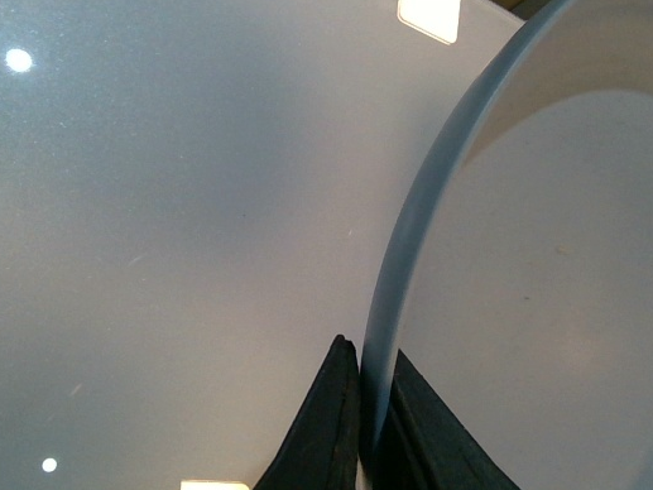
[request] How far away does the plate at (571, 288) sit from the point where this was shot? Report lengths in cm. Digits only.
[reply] 14
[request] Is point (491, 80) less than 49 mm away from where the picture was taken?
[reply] no
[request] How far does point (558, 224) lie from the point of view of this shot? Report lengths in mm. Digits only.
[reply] 134
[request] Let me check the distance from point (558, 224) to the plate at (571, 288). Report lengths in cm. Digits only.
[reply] 2
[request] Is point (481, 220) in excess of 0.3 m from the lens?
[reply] no
